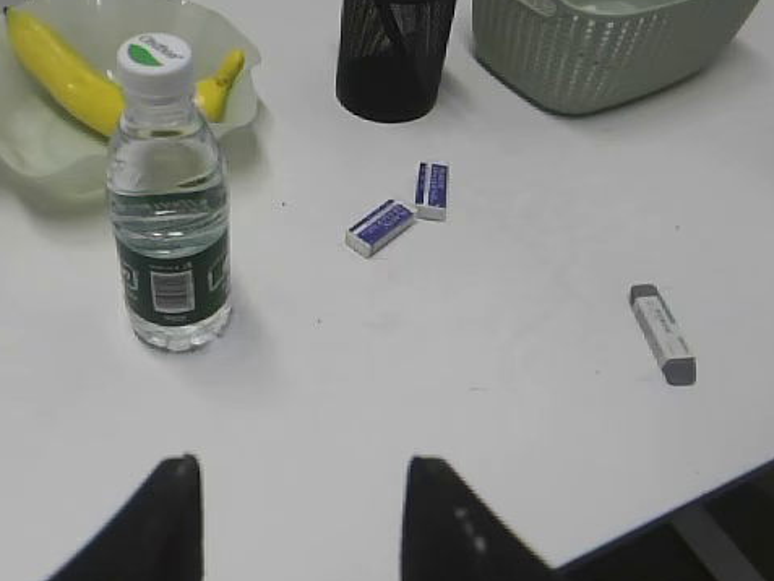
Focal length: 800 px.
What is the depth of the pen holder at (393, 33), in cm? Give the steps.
True size ≈ 7.4 cm
Edges: (341, 26), (448, 35)
Size in pixels = √((448 - 341)² + (35 - 26)²) = 107 px
Depth = focal length · true size / size in pixels = 800 · 7.4 / 107 = 55.3 cm
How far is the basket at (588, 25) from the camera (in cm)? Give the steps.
True size ≈ 19.2 cm
Edges: (474, 27), (739, 27)
Size in pixels = 739 - 474 = 265 px
Depth = focal length · true size / size in pixels = 800 · 19.2 / 265 = 58.0 cm
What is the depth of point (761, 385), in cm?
43.8
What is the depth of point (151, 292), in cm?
40.0
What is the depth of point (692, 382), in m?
0.437
